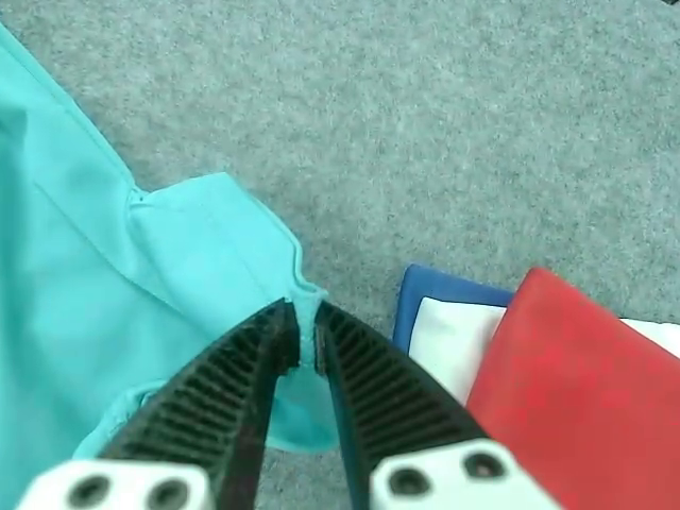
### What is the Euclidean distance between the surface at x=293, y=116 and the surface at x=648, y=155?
About 20.9 cm

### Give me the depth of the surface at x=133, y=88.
About 21.6 cm

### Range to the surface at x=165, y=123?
About 21.7 cm

